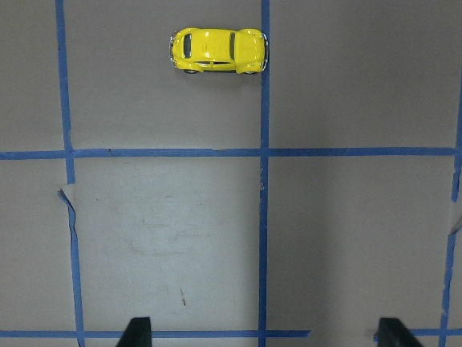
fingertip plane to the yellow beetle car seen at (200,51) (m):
0.273
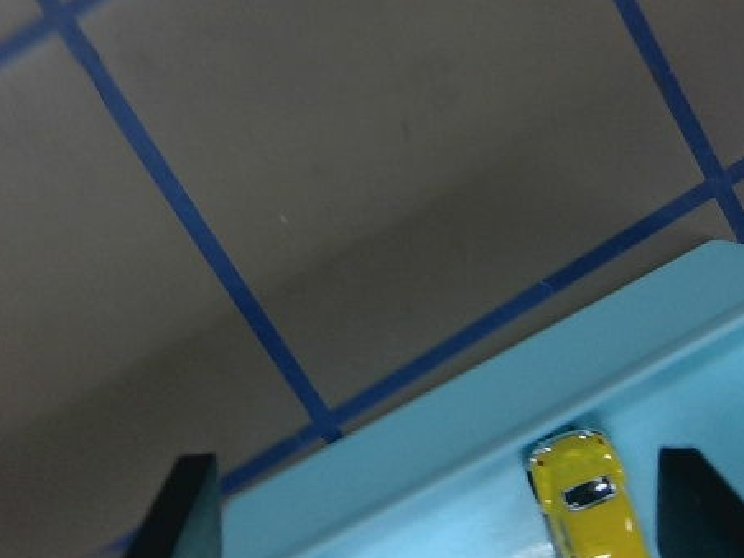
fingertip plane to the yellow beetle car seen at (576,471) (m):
0.208
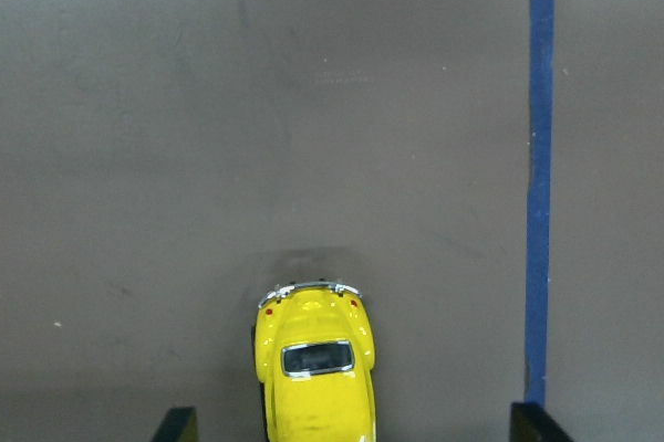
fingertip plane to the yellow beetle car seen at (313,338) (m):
0.025
